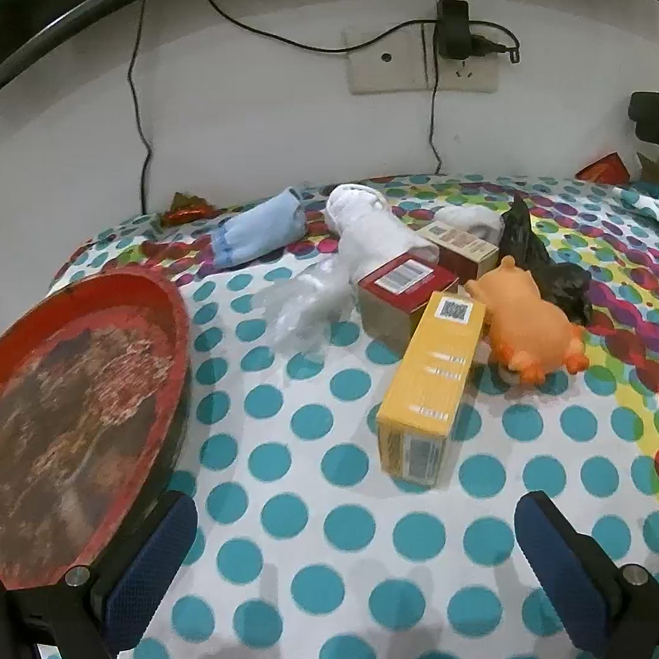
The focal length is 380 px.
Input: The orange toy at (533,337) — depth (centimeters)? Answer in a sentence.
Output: Looking through the camera, the orange toy at (533,337) is about 18.5 cm away.
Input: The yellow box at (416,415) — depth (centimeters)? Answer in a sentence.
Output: Looking through the camera, the yellow box at (416,415) is about 14.8 cm away.
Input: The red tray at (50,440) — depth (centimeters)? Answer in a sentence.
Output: Looking through the camera, the red tray at (50,440) is about 22.5 cm away.
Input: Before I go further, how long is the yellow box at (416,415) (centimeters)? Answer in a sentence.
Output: The estimate for the length of the yellow box at (416,415) is 9.7 cm.
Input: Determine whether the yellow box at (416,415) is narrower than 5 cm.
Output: Yep
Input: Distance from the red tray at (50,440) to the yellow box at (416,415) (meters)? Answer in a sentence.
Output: The direct distance between the yellow box at (416,415) and the red tray at (50,440) works out to 0.275 m.
